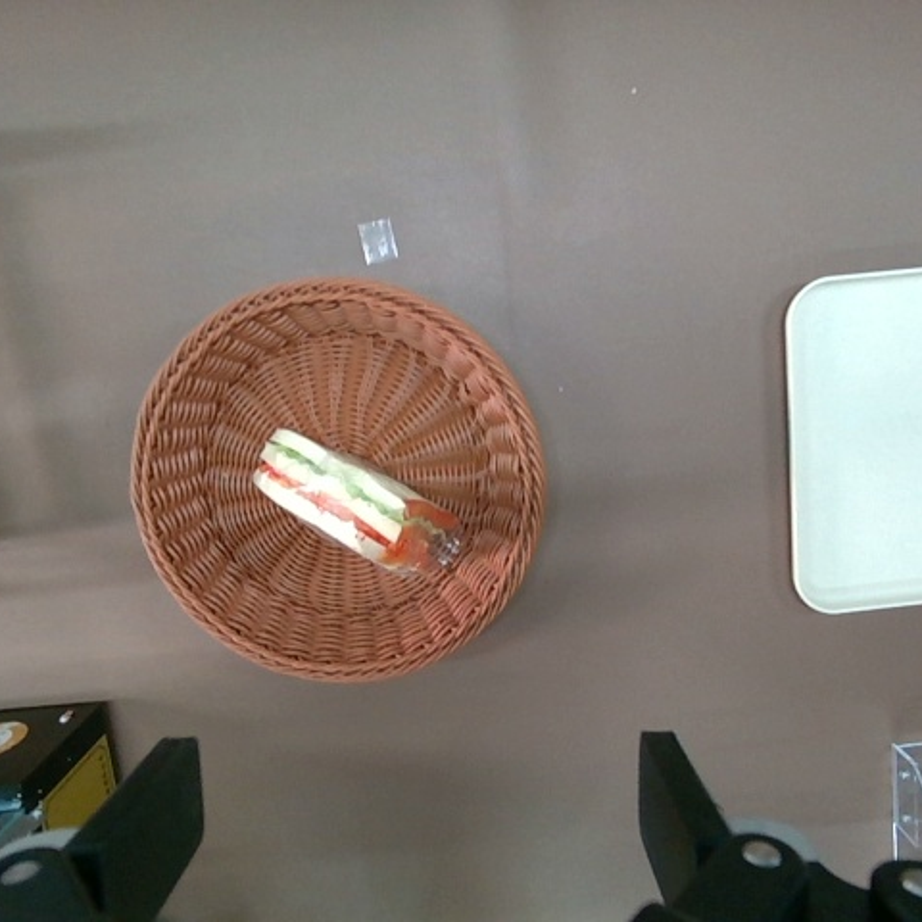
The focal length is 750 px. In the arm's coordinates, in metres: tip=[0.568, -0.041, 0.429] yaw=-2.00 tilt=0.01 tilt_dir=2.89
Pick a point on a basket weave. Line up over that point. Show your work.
Basket weave: at (352, 363)
Where the gripper would land: (451, 448)
Error right in the image ~ -0.072 m
Error up in the image ~ 0.065 m
Image right, in the arm's axes = (cos(yaw), sin(yaw)) = (cos(-2.00), sin(-2.00)) = (-0.416, -0.909)
Image up, in the arm's axes = (-sin(yaw), cos(yaw)) = (0.909, -0.416)
Move = error right * image right + error up * image up = -0.072 * (-0.416, -0.909) + 0.065 * (0.909, -0.416) = (0.089, 0.038) m
Goal = tip + move = (0.568, -0.041) + (0.089, 0.038) = (0.657, -0.003) m
Distance to move = sqrt(0.089**2 + 0.038**2) = 0.097 m
Lined up already (within 0.02 m)? 0.097 >= 0.02, so no
